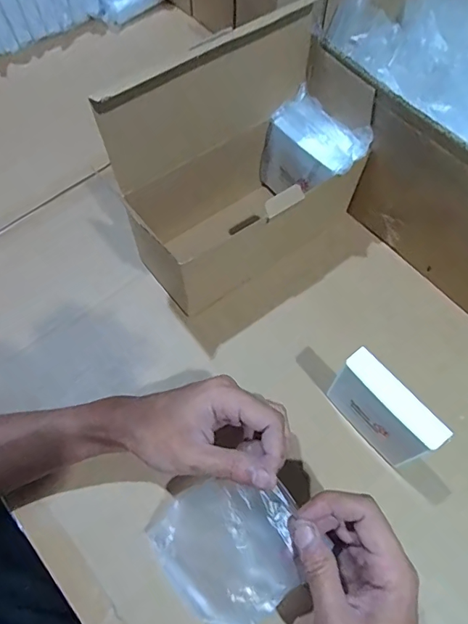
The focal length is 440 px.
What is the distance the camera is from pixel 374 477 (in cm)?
36.8

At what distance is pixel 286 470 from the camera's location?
0.377 metres

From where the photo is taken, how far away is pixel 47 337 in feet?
1.414

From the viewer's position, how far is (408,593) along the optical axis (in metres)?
0.259

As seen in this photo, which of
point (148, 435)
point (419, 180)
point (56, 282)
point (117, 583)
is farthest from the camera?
point (56, 282)

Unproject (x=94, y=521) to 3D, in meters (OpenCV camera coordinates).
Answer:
(-0.115, 0.173, 0.356)

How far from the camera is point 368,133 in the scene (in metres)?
0.403

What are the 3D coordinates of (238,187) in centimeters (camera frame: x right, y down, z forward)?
(0.4, -13.4, 47.9)

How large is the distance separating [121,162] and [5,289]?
191 mm

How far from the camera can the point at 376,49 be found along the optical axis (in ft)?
1.386

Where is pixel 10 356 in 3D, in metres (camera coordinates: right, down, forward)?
(-0.215, 0.043, 0.419)

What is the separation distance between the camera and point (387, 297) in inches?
17.72

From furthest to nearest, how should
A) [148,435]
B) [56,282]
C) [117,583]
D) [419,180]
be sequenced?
1. [56,282]
2. [419,180]
3. [117,583]
4. [148,435]

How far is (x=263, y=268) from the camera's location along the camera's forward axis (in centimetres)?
45.9

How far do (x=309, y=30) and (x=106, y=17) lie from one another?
383 mm

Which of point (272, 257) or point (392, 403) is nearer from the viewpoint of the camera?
point (392, 403)

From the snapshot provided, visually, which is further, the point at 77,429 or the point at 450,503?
the point at 450,503

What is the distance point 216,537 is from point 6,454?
16.9 centimetres

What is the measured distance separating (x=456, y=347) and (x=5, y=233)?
483 millimetres

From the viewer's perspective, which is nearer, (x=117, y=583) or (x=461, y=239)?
(x=117, y=583)

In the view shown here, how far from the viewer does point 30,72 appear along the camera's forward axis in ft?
2.032

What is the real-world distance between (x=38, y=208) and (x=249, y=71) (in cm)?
27.3

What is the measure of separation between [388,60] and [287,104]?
0.332 feet
